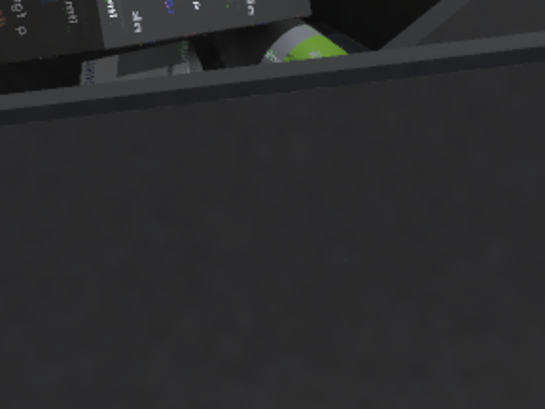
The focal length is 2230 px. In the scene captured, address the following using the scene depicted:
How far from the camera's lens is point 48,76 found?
4.457 ft

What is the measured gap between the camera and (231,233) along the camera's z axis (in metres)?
0.898

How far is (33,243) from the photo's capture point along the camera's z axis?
89.2 cm

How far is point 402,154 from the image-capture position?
0.873m

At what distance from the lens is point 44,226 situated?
0.885m
